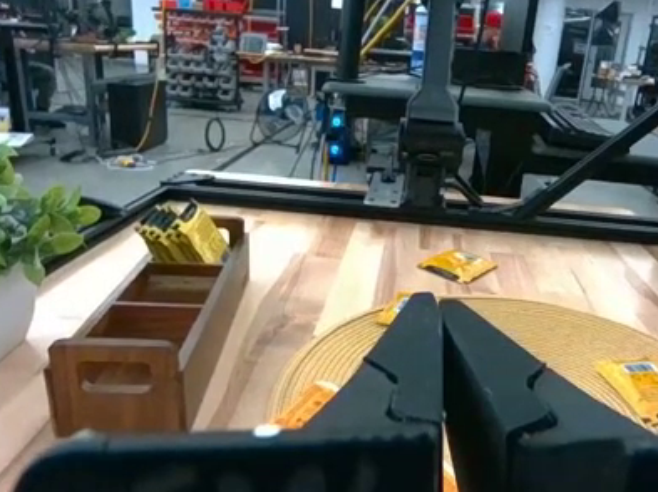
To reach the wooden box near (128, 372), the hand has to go left.
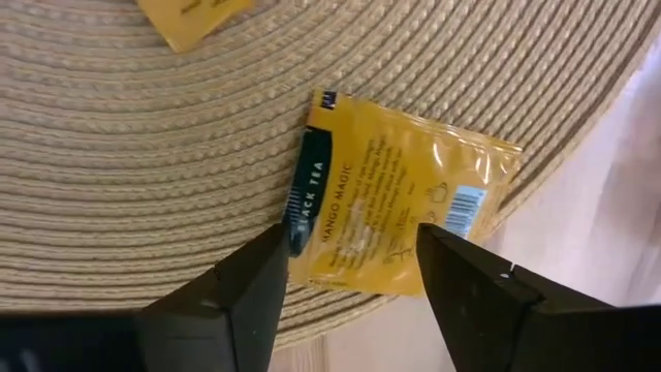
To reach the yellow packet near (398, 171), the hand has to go right.
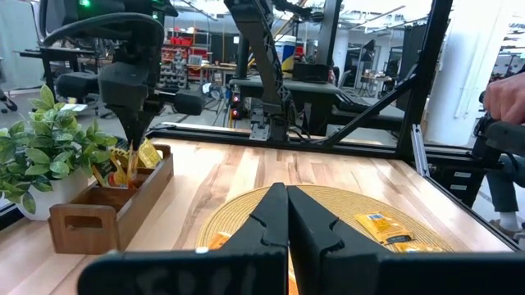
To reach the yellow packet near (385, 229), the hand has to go right.
